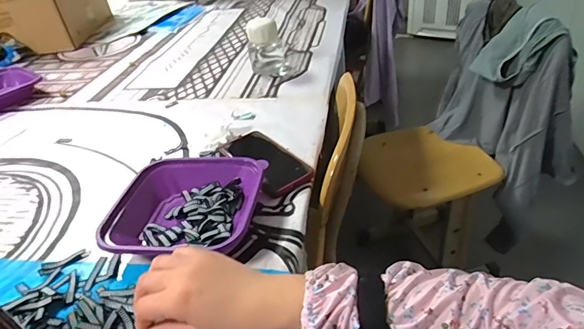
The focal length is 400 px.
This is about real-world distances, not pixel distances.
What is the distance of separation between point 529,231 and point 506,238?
84mm

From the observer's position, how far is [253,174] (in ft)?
1.985

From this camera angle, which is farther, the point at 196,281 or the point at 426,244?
the point at 426,244

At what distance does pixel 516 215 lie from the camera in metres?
1.340

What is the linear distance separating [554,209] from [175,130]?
1.287 meters

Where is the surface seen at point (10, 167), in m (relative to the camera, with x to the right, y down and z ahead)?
(-0.538, 0.006, 0.813)

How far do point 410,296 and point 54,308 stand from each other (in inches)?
16.21

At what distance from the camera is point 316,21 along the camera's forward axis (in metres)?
1.478

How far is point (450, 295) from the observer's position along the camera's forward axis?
1.074ft

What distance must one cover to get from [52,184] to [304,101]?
498 mm

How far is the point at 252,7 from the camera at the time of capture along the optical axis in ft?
5.795

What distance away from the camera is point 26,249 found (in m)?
0.595

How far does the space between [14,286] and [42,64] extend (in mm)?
1119

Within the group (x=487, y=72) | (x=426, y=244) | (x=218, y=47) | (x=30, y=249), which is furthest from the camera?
(x=426, y=244)

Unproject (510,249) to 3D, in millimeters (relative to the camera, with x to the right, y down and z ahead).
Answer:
(806, 314, 1427)

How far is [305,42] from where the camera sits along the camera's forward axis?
1.278m

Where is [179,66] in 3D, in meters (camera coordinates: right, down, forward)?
(-0.324, -0.282, 1.208)

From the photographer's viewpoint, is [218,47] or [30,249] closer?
[30,249]

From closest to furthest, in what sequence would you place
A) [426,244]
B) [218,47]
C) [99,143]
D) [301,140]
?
[301,140], [99,143], [218,47], [426,244]

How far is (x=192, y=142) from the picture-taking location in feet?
2.567

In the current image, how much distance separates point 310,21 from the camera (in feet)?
4.878

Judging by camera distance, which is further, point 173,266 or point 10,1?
point 10,1

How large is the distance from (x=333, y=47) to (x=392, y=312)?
0.987 m
